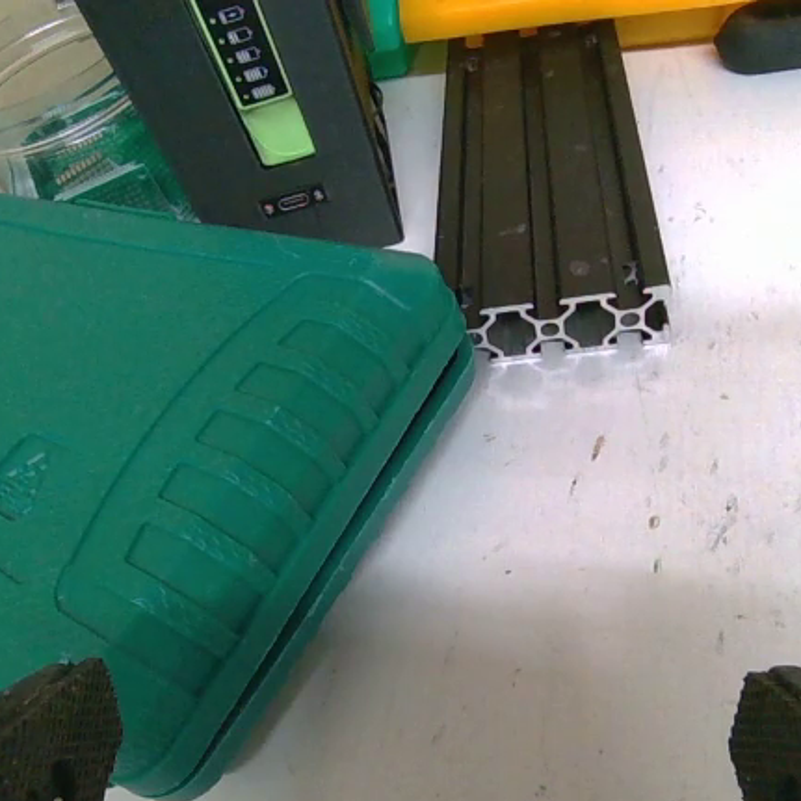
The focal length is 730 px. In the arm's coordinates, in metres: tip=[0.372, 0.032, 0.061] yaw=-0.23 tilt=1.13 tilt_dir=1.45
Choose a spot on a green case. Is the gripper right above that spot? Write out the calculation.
Green case: pixel (99, 484)
Spot straight below the gripper: (494, 799)
Gap right in the picture ≈ -0.069 m
Gap up in the picture ≈ 0.052 m
Picture right, in the arm's axes = (cos(yaw), sin(yaw)) = (cos(-0.23), sin(-0.23)) = (0.974, -0.228)
Picture up, in the arm's axes = (-sin(yaw), cos(yaw)) = (0.228, 0.974)
Move = gap right * picture right + gap up * picture up = -0.069 * (0.974, -0.228) + 0.052 * (0.228, 0.974) = (-0.055, 0.066) m
Target = tip + move = (0.372, 0.032) + (-0.055, 0.066) = (0.317, 0.098) m
Length of the move = sqrt((-0.055)^2 + 0.066^2) = 0.086 m
Lined up (within 0.02 m)? 0.086 >= 0.02, so no
